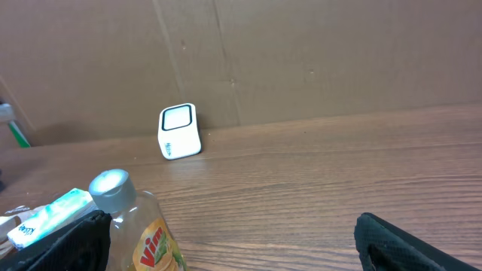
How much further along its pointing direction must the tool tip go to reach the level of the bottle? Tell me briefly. Estimated 0.076 metres.
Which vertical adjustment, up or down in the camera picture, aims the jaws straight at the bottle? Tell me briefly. Needs to go down.
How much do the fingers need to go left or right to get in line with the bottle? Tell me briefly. About 0.081 metres to the left, I think.
